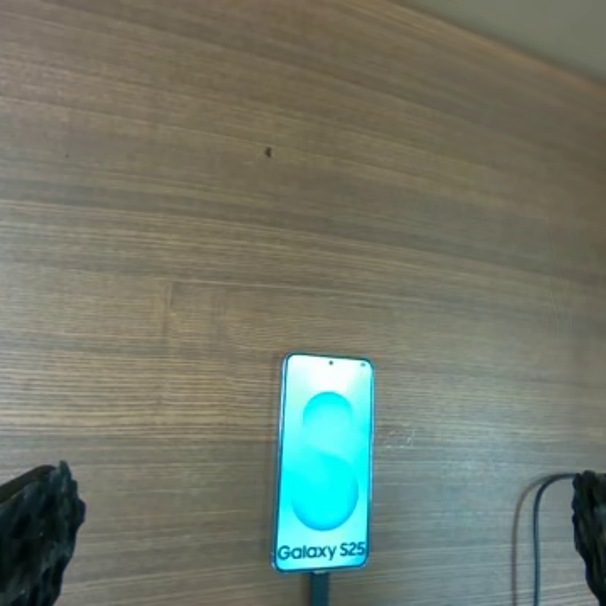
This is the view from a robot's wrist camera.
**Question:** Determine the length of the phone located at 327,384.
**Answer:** 14.2 centimeters

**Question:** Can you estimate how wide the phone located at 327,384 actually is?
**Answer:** 6.7 centimeters

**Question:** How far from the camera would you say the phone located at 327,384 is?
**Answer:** 38.9 centimeters

